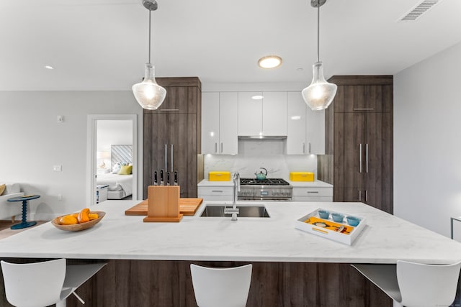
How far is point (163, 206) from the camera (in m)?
1.604
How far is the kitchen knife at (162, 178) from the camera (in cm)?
163.2
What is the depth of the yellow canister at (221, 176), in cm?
379.3
